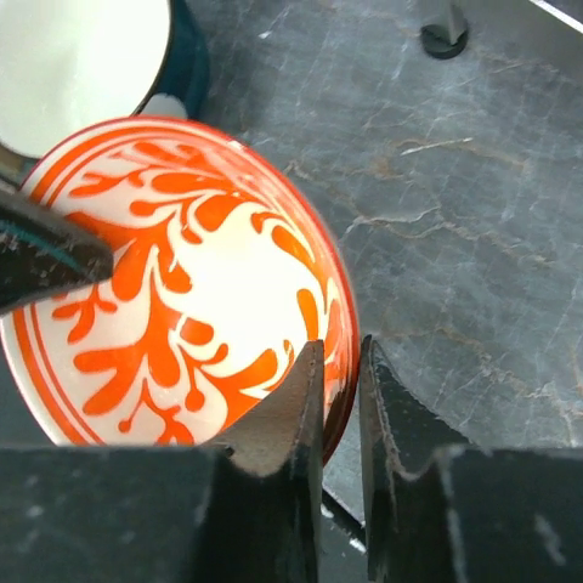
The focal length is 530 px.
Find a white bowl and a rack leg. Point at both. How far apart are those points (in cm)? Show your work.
White bowl: at (71, 54), depth ≈ 26.3 cm
Rack leg: at (443, 30), depth ≈ 25.5 cm
Difference across the image ≈ 18.7 cm
Depth difference = 26.3 - 25.5 = 0.8 cm
Distance = √(difference across the image² + depth difference²) = √(18.7² + 0.8²) = 18.7 cm
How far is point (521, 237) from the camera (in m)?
0.235
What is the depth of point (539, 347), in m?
0.225
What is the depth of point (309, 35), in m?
0.280
